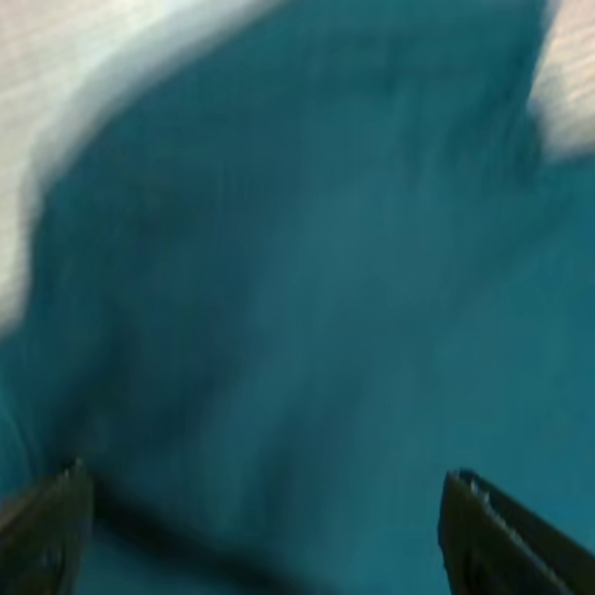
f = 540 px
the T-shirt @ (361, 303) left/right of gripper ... Right
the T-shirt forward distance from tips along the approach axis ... 11.0 cm
